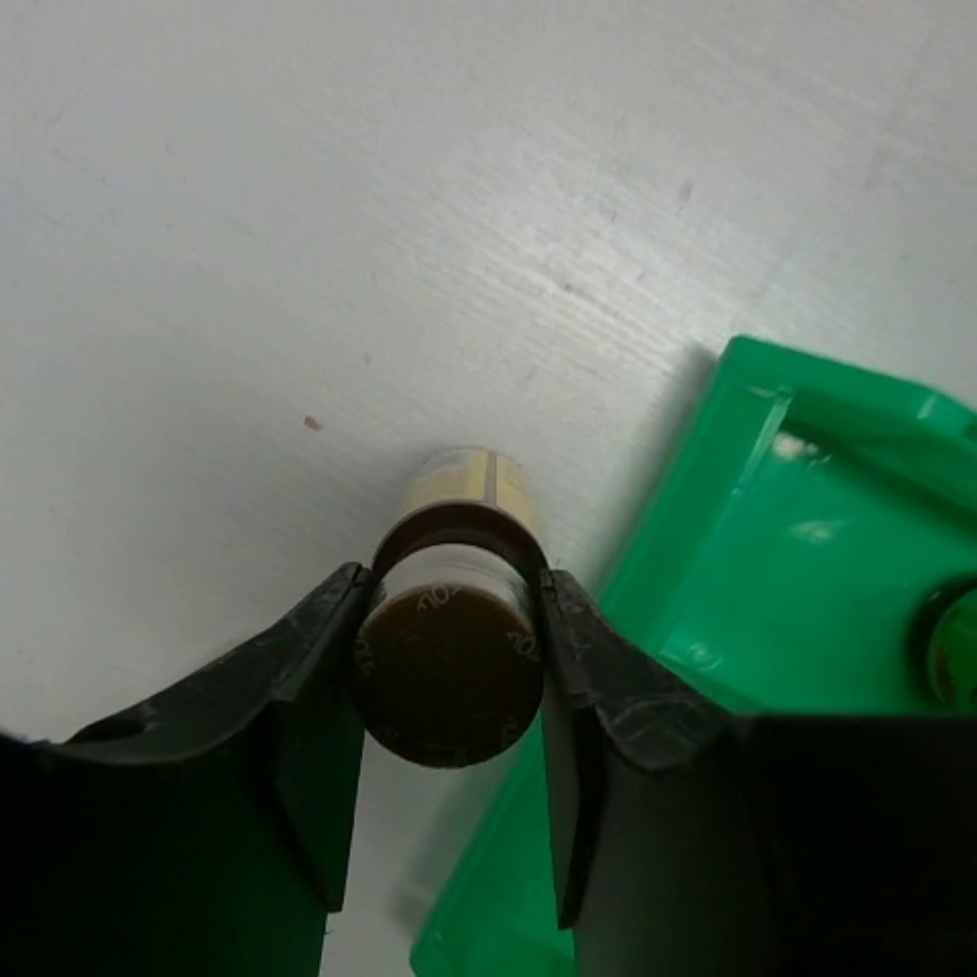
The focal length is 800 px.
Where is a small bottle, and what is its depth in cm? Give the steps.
Pixel: (448, 676)
Edges: (370, 606), (531, 608)
Apparent size = sqrt((531 - 370)**2 + (608 - 606)**2) = 161 px
Physical size ~ 2.3 cm
Distance from the camera = focal length * physical size / apparent size = 800 * 2.3 / 161 = 11.4 cm
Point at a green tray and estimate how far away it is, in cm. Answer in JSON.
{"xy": [829, 489], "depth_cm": 28.0}
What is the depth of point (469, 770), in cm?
29.7
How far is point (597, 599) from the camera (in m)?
0.288
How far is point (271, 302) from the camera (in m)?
0.276
